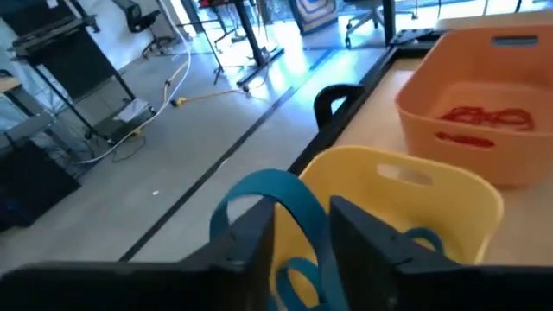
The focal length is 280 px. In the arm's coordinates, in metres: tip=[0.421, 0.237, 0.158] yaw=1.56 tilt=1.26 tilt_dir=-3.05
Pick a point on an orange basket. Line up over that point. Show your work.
Orange basket: pixel (485, 70)
Where the gripper would land: (310, 221)
Offset right in the image ≈ 0.235 m
Offset up in the image ≈ 0.288 m
Image right, in the arm's axes = (cos(yaw), sin(yaw)) = (cos(1.56), sin(1.56)) = (0.011, 1.000)
Image up, in the arm's axes = (-sin(yaw), cos(yaw)) = (-1.000, 0.011)
Move = offset right · image right + offset up · image up = 0.235 · (0.011, 1.000) + 0.288 · (-1.000, 0.011) = (-0.285, 0.238) m
Target = tip + move = (0.421, 0.237) + (-0.285, 0.238) = (0.136, 0.475) m
Length of the move = √((-0.285)² + 0.238²) = 0.371 m
Lined up before moving (within 0.02 m)? 0.371 ≥ 0.02, so no
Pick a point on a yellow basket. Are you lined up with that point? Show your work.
Yellow basket: pixel (450, 204)
Where the gripper would land: (310, 221)
Offset right in the image ≈ 0.095 m
Offset up in the image ≈ 0.076 m
Image right, in the arm's axes = (cos(yaw), sin(yaw)) = (cos(1.56), sin(1.56)) = (0.011, 1.000)
Image up, in the arm's axes = (-sin(yaw), cos(yaw)) = (-1.000, 0.011)
Move = offset right · image right + offset up · image up = 0.095 · (0.011, 1.000) + 0.076 · (-1.000, 0.011) = (-0.075, 0.096) m
Target = tip + move = (0.421, 0.237) + (-0.075, 0.096) = (0.346, 0.333) m
Length of the move = √((-0.075)² + 0.096²) = 0.122 m
Lined up (within 0.02 m)? 0.122 ≥ 0.02, so no
